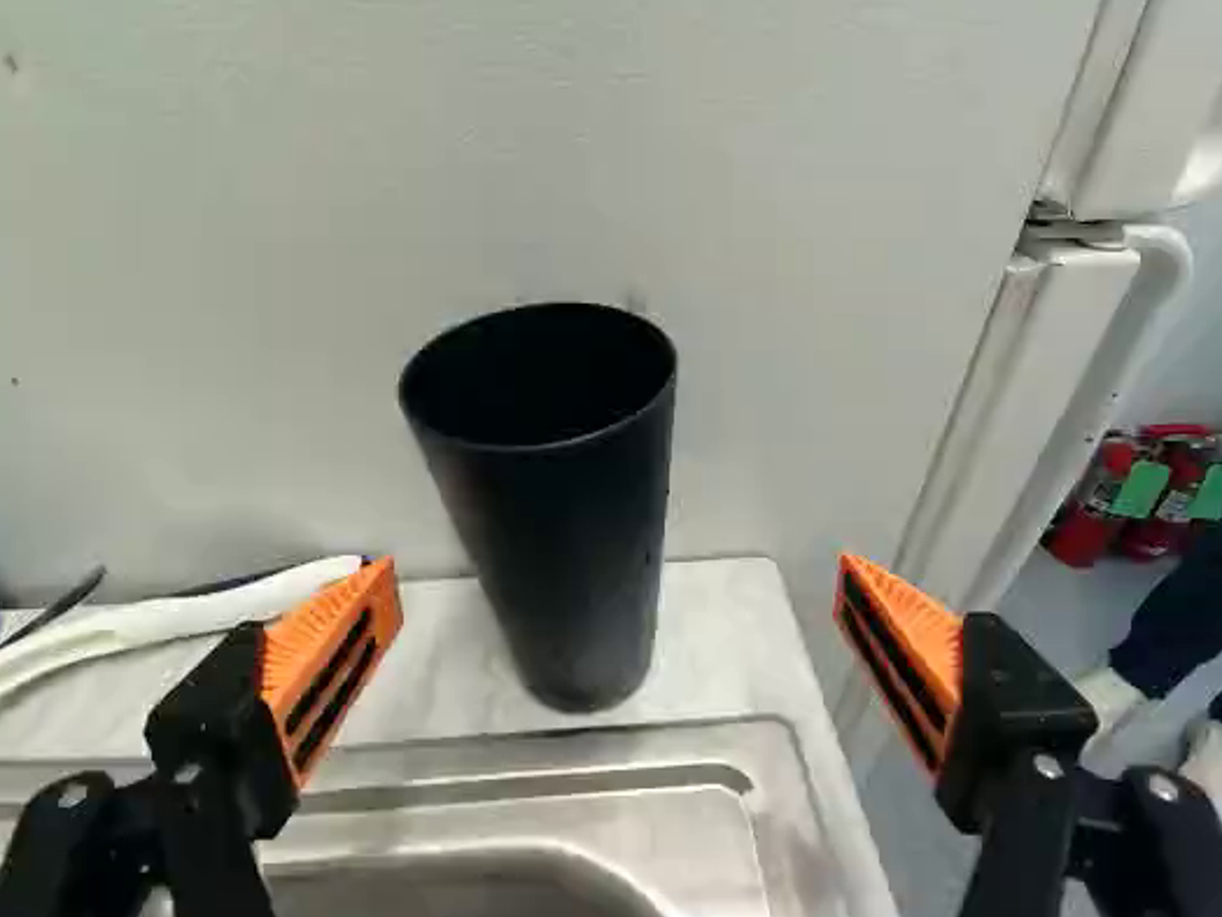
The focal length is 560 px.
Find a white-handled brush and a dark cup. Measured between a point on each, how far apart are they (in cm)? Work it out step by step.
White-handled brush: pixel (103, 635), depth: about 27.8 cm
Dark cup: pixel (556, 519), depth: about 16.5 cm
Offset across the image: about 25.4 cm
Depth offset = 27.8 - 16.5 = 11.3 cm
Straight-line distance = sqrt(offset across the image^2 + depth offset^2) = sqrt(25.4^2 + 11.3^2) = 27.8 cm
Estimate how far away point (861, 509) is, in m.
0.309
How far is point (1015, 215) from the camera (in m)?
0.214
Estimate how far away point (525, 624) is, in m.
0.208
